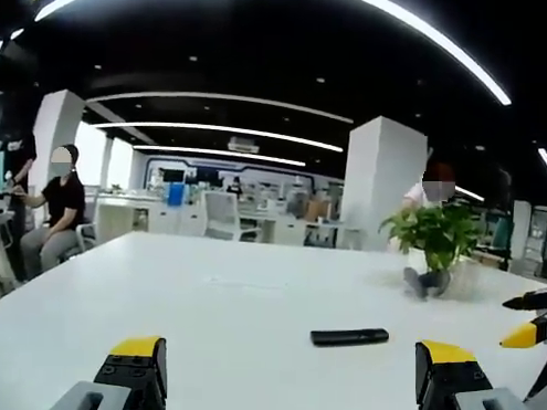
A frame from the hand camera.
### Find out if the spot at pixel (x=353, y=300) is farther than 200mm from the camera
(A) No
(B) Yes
(B)

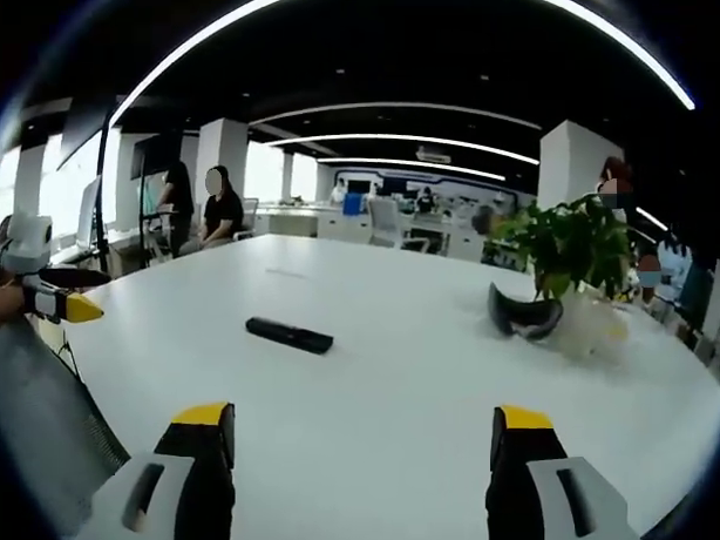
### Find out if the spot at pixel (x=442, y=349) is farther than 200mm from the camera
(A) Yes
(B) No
(A)

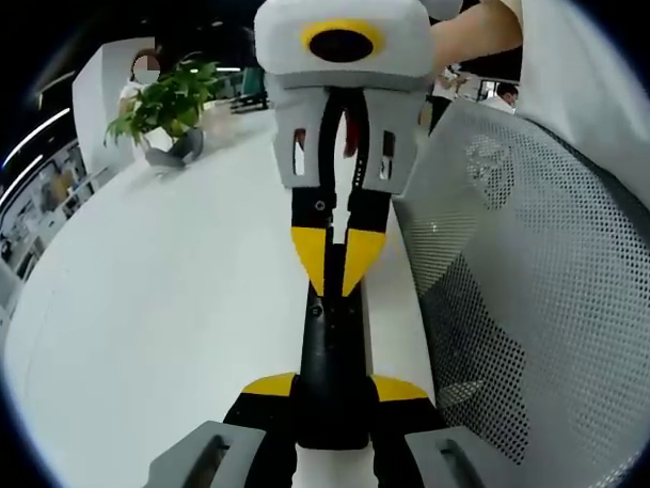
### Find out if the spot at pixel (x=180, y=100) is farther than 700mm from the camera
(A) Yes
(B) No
(B)

